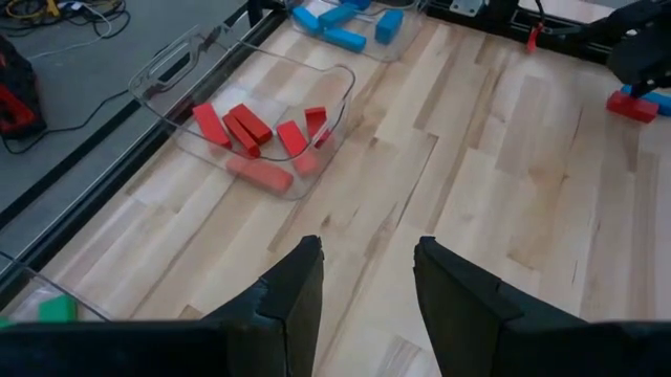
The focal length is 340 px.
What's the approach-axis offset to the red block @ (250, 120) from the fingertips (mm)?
409 millimetres
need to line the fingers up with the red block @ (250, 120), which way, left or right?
left
